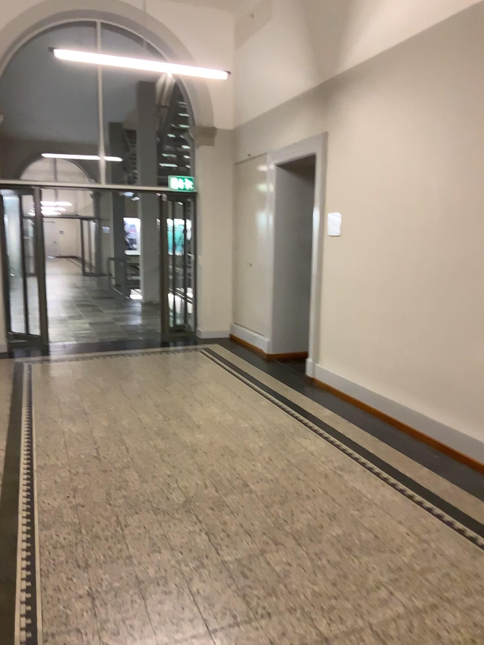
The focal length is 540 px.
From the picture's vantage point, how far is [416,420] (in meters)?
4.16

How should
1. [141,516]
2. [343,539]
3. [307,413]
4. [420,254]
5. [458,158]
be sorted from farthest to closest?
1. [307,413]
2. [420,254]
3. [458,158]
4. [141,516]
5. [343,539]

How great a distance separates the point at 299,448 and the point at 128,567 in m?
1.72

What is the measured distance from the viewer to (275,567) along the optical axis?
2490mm

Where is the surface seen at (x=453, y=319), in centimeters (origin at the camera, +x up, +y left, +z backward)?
(-3, -148, -374)

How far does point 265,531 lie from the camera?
279 cm

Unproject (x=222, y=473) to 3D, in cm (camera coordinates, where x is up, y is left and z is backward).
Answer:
(-102, 12, -347)

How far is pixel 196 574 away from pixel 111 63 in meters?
3.94

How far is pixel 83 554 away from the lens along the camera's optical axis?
2564 mm

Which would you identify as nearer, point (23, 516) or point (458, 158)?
point (23, 516)

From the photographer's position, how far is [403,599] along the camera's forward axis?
7.45 ft

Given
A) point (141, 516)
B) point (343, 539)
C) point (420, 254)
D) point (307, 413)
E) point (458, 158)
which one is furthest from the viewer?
point (307, 413)

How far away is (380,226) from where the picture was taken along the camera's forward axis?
4.50m

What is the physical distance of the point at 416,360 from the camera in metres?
4.15

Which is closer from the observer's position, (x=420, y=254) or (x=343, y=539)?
(x=343, y=539)

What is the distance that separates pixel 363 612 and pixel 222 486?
4.17 feet

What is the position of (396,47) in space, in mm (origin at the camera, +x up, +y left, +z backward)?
(2114, -1223, -4234)

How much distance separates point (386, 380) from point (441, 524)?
1748 millimetres

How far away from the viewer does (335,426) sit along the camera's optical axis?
436 cm

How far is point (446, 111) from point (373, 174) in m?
0.91

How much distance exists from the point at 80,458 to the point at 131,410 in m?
1.02

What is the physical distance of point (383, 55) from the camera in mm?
4379

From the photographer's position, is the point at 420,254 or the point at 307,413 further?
the point at 307,413
